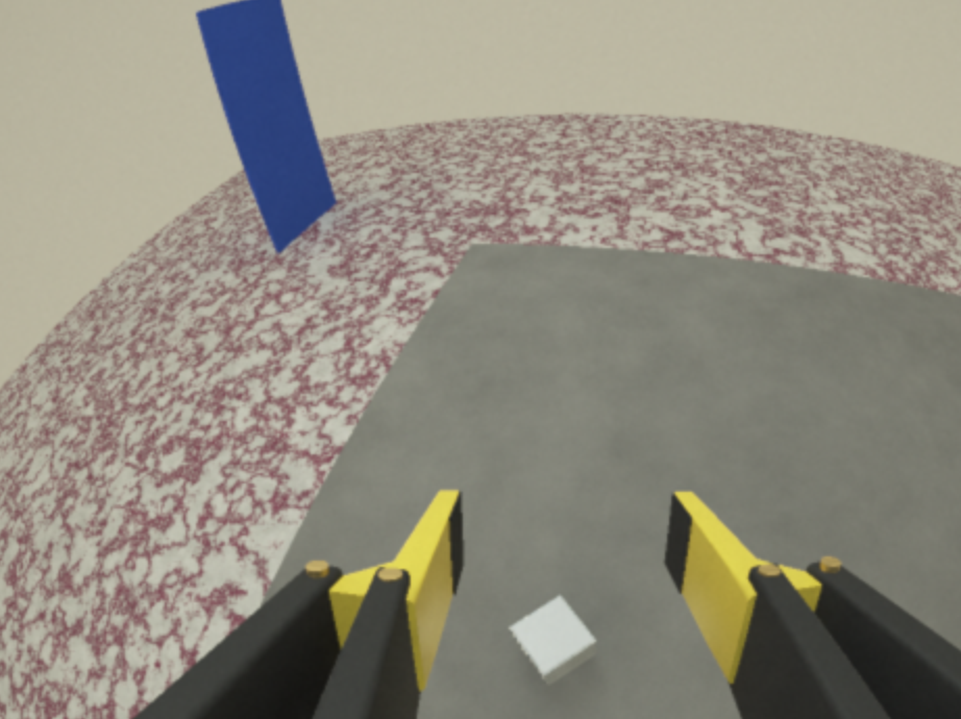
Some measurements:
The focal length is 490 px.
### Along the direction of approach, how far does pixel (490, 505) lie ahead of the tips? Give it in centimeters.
Approximately 14.8 cm.

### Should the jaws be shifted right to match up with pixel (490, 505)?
No.

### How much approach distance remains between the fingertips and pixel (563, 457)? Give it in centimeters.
Approximately 17.2 cm.

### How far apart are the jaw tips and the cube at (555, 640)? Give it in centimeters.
Approximately 9.8 cm.

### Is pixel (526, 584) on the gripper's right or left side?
Left.

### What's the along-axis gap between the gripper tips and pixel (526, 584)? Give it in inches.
Approximately 4.1 in.

